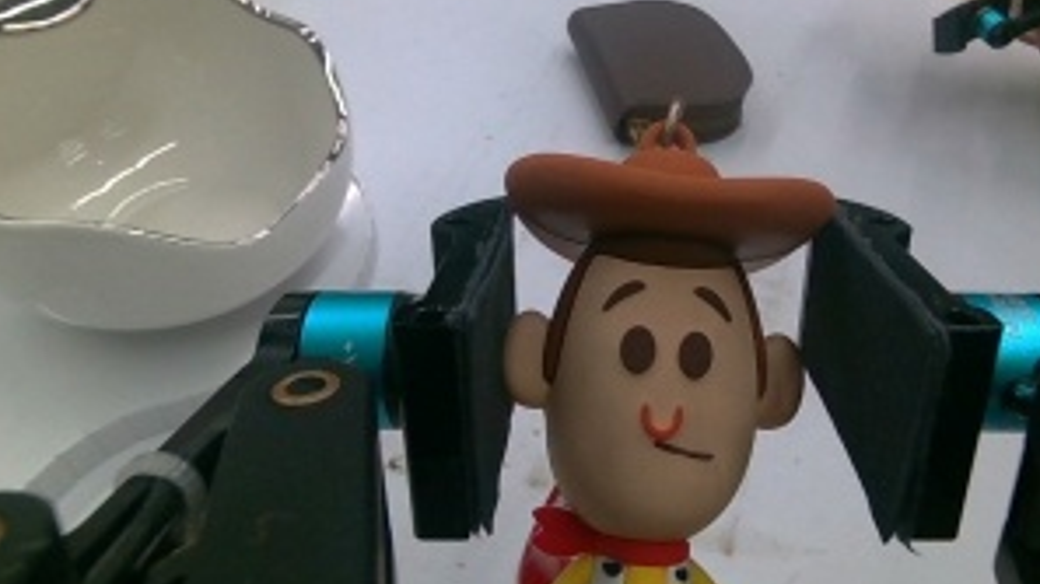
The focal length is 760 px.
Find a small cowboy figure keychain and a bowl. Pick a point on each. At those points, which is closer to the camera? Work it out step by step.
Small cowboy figure keychain: pixel (653, 372), depth ≈ 8.3 cm
Bowl: pixel (124, 117), depth ≈ 30.2 cm
Comparison: 8.3 < 30.2
Answer: small cowboy figure keychain
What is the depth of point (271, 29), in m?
0.298
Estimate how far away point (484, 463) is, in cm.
8.4
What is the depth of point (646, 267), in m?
0.088
